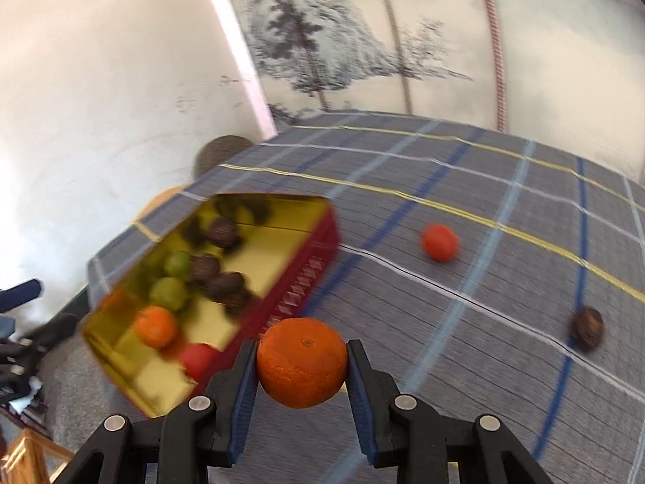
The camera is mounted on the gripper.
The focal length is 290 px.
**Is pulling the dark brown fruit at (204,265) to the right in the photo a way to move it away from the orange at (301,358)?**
No.

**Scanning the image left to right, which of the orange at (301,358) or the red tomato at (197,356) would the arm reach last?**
The orange.

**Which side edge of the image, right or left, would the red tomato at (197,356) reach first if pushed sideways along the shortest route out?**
Left.

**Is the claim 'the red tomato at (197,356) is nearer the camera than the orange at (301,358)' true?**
No.

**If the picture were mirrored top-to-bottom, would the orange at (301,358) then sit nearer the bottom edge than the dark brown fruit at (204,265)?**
No.

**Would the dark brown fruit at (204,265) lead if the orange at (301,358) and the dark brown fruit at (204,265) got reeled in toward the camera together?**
No.

